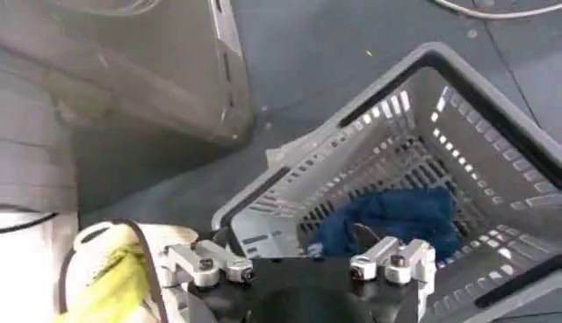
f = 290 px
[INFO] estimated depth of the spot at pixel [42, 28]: 31.7 centimeters.
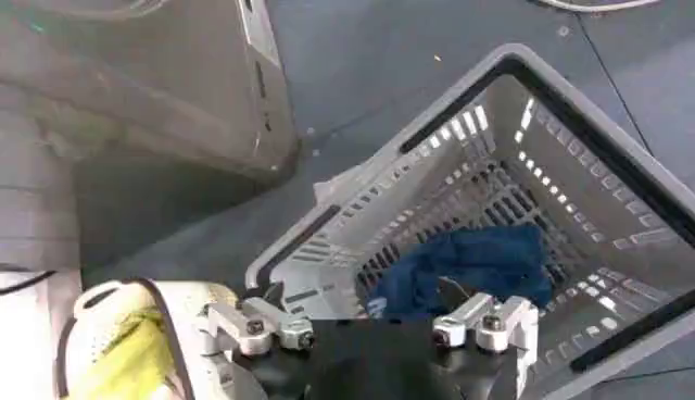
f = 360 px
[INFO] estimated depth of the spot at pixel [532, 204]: 57.0 centimeters.
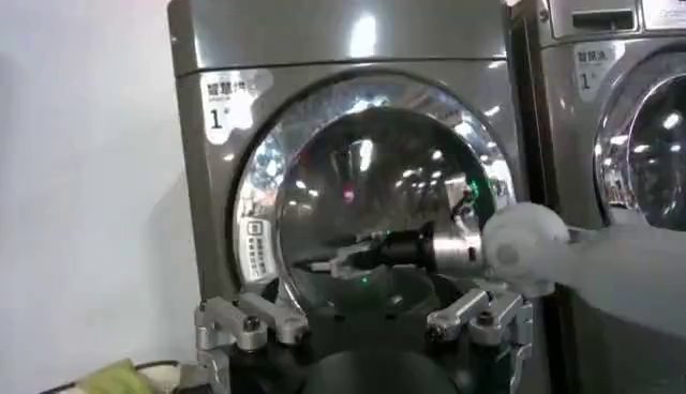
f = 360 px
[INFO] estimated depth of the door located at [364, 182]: 67.5 centimeters.
